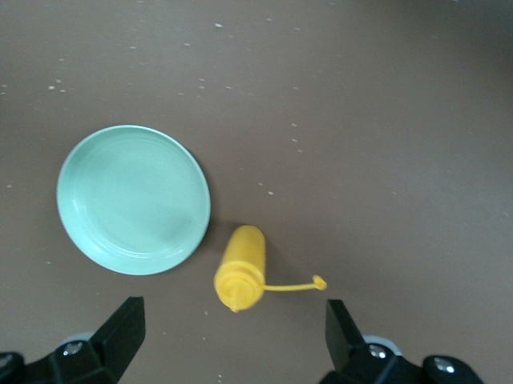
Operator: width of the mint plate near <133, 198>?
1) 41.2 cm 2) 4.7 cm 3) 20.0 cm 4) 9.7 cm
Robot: 3
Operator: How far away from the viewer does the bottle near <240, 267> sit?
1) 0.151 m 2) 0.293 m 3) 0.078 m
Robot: 2
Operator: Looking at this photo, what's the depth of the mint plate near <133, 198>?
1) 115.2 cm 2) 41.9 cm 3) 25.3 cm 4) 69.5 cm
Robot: 2
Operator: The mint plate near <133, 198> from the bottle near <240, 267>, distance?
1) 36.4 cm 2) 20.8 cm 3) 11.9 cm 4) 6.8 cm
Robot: 2
